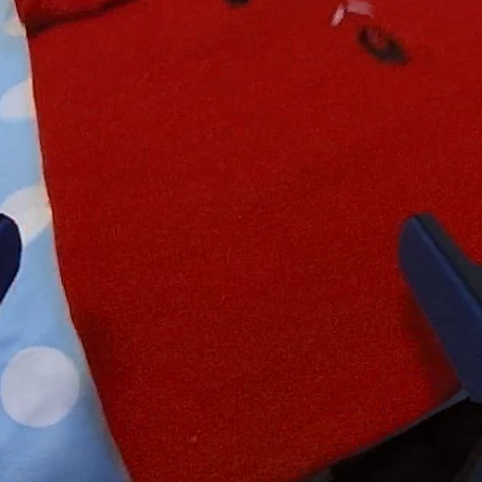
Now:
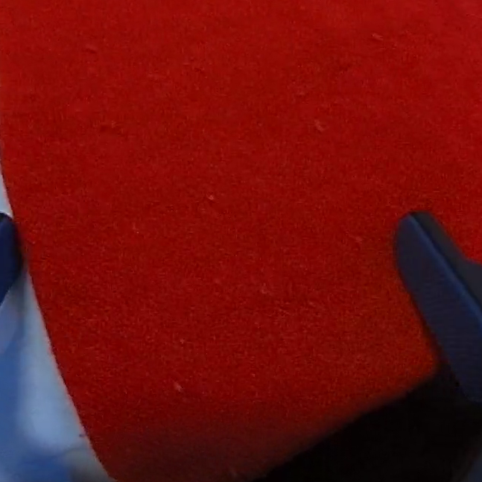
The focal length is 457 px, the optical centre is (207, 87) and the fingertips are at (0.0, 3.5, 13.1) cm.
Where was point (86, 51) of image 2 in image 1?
[124, 183]
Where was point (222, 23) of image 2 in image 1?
[236, 151]
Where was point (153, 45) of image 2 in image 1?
[179, 176]
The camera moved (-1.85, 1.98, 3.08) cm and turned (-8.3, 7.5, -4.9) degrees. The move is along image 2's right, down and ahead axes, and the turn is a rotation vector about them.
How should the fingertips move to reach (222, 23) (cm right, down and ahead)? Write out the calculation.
Match in image 1: (236, 151)
Lens distortion: small
With the camera's turn undone = (236, 151) rotated by (8.3, -7.5, 4.9) degrees = (173, 84)
Parallax in y = 84 - 23 = 61 px
Pixels from centre = 84 - 87 = -3 px
Depth = (focal length · move down - pixels from centre · move ahead) / parallax = (457 · 1.98 - (-3) · 3.08) / 61 = (904.86 - (-9.24)) / 61 = 914.1 / 61 = 15.0 cm
Right of the camera = (x - centre x) · depth / focal length = (222 - 207) · 15.0 / 457 = 0.5 cm
Down from the camera = (y - centre y) · depth / focal length = (23 - 87) · 15.0 / 457 = -2.1 cm
From the fingertips = (right, down, depth) - fingertips = (0.5, -2.1, 15.0) - (0.0, 3.5, 13.1) = (0.5, -5.6, 1.9) cm
Would closing now pinch that exact spot? no
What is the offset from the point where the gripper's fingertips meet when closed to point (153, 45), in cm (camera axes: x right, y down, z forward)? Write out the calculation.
Match in image 1: (179, 176)
Lens distortion: small
With the camera's turn undone = (179, 176) rotated by (8.3, -7.5, 4.9) degrees = (114, 104)
Parallax in y = 104 - 45 = 59 px
Pixels from centre = 104 - 87 = 17 px
Depth = (focal length · move down - pixels from centre · move ahead) / parallax = (457 · 1.98 - 17 · 3.08) / 59 = (904.86 - 52.36) / 59 = 852.5 / 59 = 14.4 cm
Right of the camera = (x - centre x) · depth / focal length = (153 - 207) · 14.4 / 457 = -1.7 cm
Down from the camera = (y - centre y) · depth / focal length = (45 - 87) · 14.4 / 457 = -1.3 cm
From the fingertips = (right, down, depth) - fingertips = (-1.7, -1.3, 14.4) - (0.0, 3.5, 13.1) = (-1.7, -4.8, 1.3) cm
Would closing now pinch that exact spot? no
